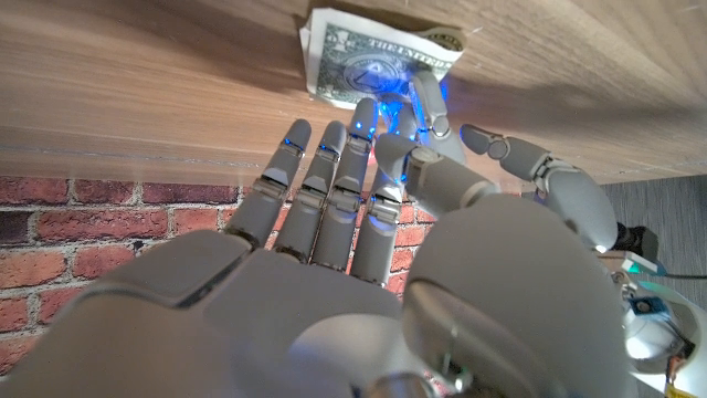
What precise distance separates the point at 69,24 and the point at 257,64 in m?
0.076

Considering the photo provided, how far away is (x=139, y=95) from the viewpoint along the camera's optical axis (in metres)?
0.162

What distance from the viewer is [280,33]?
109 mm

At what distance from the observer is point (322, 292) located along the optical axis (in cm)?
6.9

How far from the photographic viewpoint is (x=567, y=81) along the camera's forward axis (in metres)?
0.139

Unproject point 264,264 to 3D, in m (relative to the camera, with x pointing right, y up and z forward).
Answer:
(-0.027, -0.015, 0.071)

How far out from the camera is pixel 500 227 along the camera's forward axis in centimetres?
6.0

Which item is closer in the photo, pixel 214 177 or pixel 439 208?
pixel 439 208

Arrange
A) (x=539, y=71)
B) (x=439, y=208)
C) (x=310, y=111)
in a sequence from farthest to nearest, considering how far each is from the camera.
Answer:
(x=310, y=111), (x=539, y=71), (x=439, y=208)

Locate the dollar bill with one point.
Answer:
[375,69]

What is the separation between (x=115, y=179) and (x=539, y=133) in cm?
69.8

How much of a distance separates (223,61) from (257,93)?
31mm

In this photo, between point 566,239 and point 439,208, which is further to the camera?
point 439,208

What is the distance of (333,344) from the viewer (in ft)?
0.194

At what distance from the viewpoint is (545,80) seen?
0.453ft

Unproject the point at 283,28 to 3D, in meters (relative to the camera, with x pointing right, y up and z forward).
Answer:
(-0.032, 0.072, 0.106)

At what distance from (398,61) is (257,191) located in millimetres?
88

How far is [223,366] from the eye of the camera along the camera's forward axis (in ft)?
0.172
